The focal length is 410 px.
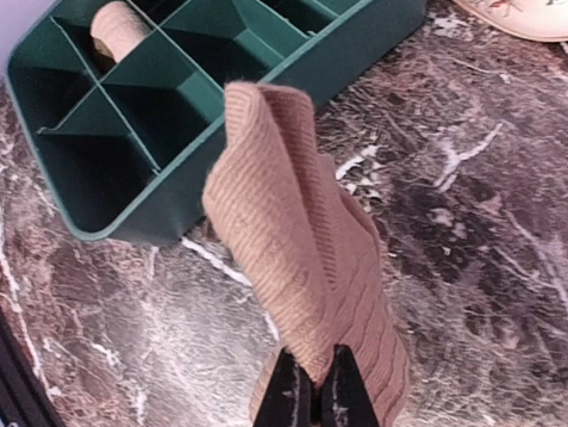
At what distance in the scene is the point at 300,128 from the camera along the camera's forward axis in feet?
0.258

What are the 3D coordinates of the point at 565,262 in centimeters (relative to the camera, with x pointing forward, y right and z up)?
(22.3, 18.4, -3.1)

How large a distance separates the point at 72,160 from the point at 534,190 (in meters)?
0.327

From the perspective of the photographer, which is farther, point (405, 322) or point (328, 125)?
point (328, 125)

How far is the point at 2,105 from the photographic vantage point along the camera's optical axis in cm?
40.4

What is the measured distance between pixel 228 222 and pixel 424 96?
24.6cm

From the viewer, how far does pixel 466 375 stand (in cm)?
22.3

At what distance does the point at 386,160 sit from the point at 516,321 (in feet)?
0.453

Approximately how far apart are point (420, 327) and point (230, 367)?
0.129m

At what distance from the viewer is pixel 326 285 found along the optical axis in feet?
0.258

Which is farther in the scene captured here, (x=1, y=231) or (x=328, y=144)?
(x=1, y=231)

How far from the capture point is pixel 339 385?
6.3 cm

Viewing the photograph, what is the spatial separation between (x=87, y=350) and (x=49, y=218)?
127 millimetres

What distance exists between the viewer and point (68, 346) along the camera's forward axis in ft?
0.982

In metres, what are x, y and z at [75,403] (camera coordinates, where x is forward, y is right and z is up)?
(0.285, -0.176, -0.156)

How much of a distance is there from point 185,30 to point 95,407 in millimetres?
302

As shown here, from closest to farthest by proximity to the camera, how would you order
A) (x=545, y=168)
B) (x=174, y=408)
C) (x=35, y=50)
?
(x=545, y=168) < (x=174, y=408) < (x=35, y=50)

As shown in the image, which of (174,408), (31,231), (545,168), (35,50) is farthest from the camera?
(31,231)

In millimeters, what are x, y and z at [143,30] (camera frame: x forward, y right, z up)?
(301, -117, 150)

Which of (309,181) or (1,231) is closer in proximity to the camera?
(309,181)

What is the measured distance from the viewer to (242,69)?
1.015 feet

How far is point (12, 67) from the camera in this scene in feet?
0.971

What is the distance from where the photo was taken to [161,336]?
28.0cm
